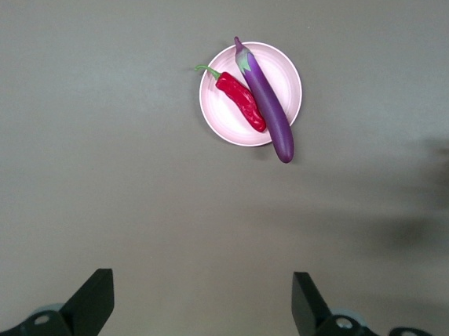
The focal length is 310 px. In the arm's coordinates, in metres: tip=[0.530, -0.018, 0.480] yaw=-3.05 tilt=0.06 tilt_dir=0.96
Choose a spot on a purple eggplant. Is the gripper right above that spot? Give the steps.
Purple eggplant: pixel (266, 105)
Going straight down, the gripper lands at: (226, 174)
Gap right in the picture: about 0.078 m
Gap up in the picture: about 0.134 m
Picture right, in the arm's axes = (cos(yaw), sin(yaw)) = (cos(-3.05), sin(-3.05)) = (-0.996, -0.091)
Picture up, in the arm's axes = (-sin(yaw), cos(yaw)) = (0.091, -0.996)
Move = gap right * picture right + gap up * picture up = 0.078 * (-0.996, -0.091) + 0.134 * (0.091, -0.996) = (-0.065, -0.141) m
Goal = tip + move = (0.530, -0.018) + (-0.065, -0.141) = (0.465, -0.159) m
Length of the move = sqrt((-0.065)^2 + (-0.141)^2) = 0.155 m
Lined up (within 0.02 m)? 0.155 >= 0.02, so no
